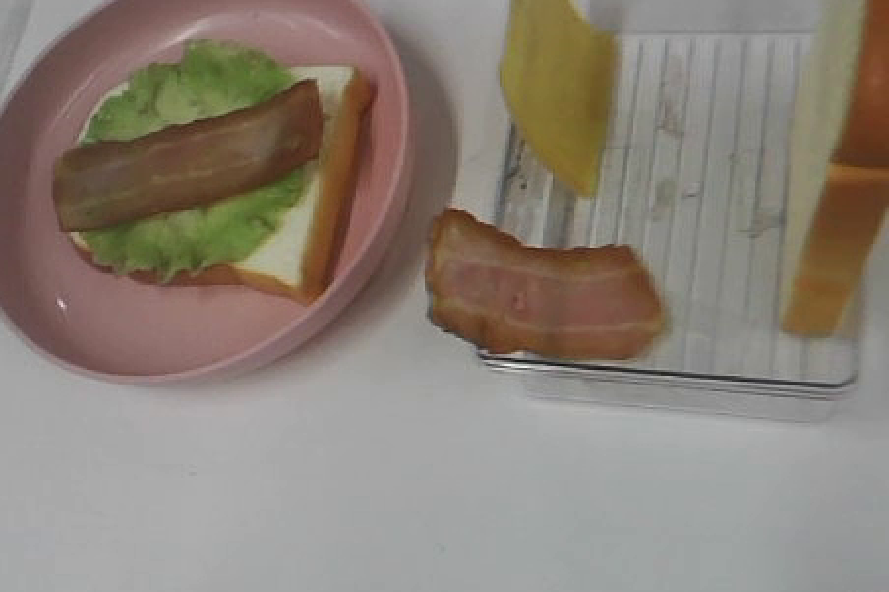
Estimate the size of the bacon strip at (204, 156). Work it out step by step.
Physical span ~ 12.4 cm
Edge pixels: (56, 199), (321, 123)
Apparent span = sqrt((321 - 56)**2 + (199 - 123)**2) = 276 px
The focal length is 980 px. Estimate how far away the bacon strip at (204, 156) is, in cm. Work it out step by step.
Depth = focal length * physical span / apparent span = 980 * 12.4 / 276 = 44.0 cm
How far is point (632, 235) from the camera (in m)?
0.403
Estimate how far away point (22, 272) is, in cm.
43.9
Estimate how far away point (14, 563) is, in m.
0.416
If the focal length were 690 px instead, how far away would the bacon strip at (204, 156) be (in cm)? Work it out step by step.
Depth = focal length * physical span / apparent span = 690 * 12.4 / 276 = 31.0 cm
